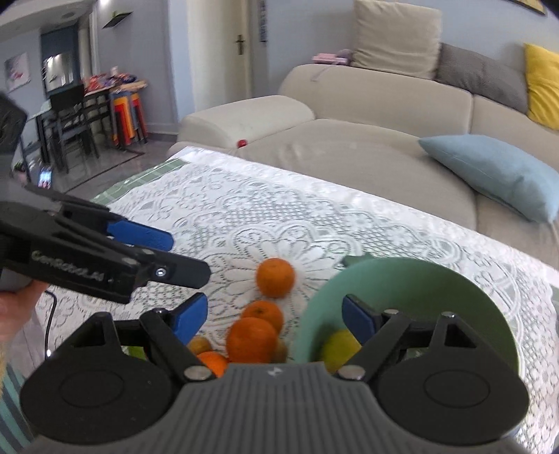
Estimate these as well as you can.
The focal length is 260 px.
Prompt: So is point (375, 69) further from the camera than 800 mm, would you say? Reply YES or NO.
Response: YES

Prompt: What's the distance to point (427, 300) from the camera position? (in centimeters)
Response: 23.1

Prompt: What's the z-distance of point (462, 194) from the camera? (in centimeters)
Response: 53.6

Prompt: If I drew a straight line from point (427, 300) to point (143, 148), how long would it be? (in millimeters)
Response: 2756

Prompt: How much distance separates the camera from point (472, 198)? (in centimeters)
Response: 53.8

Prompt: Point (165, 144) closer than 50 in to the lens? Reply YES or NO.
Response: NO

